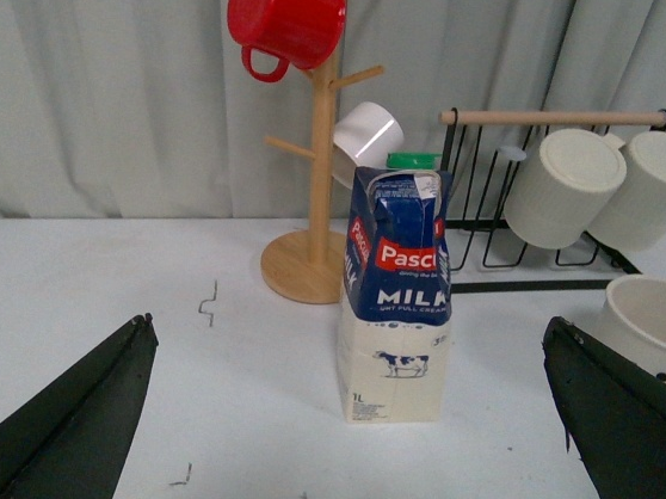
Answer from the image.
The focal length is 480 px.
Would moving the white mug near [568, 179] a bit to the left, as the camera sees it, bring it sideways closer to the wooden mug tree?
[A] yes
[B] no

[A]

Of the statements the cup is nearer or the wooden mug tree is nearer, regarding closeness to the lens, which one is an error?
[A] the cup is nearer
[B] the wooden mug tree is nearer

[B]

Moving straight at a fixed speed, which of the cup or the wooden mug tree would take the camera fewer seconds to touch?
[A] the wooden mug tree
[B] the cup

[B]

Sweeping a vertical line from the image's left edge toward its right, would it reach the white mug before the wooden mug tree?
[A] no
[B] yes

[A]

